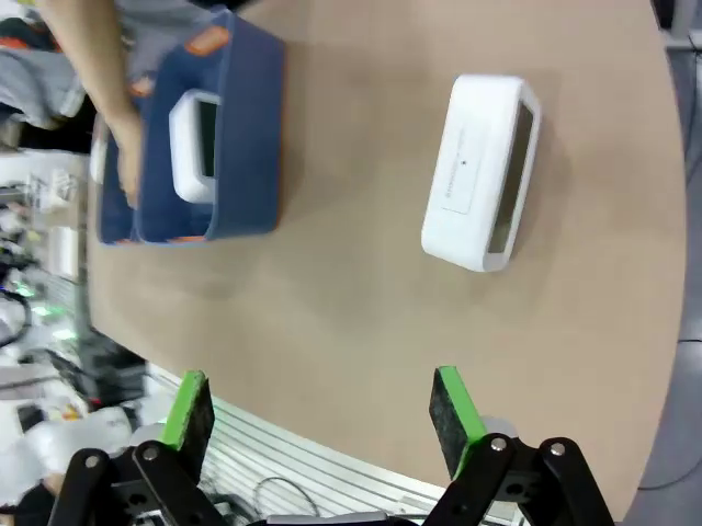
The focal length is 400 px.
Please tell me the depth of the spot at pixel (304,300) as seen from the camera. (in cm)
44.0
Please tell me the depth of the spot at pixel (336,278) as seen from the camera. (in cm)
41.1
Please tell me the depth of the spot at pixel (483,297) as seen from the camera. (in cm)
32.0
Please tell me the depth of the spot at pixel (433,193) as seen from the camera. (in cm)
26.4
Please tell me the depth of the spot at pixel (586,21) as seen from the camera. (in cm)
23.9
